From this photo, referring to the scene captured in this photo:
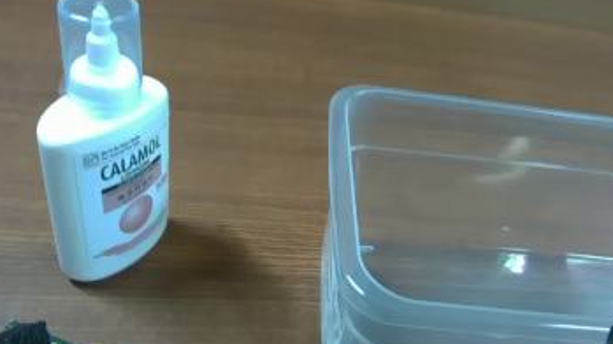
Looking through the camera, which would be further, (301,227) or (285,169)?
(285,169)

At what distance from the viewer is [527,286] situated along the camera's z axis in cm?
32.2

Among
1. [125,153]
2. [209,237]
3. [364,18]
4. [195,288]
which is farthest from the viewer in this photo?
[364,18]

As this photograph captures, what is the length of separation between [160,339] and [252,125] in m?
0.18

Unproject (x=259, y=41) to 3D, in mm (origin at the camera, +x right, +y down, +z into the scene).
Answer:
(-41, -114, 493)

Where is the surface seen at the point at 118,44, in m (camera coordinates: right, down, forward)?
(-0.075, -0.051, 0.229)

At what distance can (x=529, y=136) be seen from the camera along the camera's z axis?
0.880ft

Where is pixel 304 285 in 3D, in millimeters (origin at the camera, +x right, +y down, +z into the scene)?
(-1, 59, 303)

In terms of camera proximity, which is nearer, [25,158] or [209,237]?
[209,237]

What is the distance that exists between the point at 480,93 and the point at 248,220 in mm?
251

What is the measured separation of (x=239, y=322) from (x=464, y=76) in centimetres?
31.8

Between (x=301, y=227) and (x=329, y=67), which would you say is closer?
(x=301, y=227)

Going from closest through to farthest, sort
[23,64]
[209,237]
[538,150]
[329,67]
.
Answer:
[538,150]
[209,237]
[23,64]
[329,67]

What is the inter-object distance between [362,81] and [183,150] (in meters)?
0.17

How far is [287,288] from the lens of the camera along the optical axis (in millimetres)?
299

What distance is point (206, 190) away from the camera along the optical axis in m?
0.35

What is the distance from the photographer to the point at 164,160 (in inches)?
10.79

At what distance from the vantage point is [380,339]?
0.20 metres

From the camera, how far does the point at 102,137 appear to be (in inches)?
9.13

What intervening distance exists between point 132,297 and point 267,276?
0.07 metres

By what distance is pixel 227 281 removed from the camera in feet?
0.98

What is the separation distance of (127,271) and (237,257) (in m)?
0.06

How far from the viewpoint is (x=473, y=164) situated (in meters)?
0.28
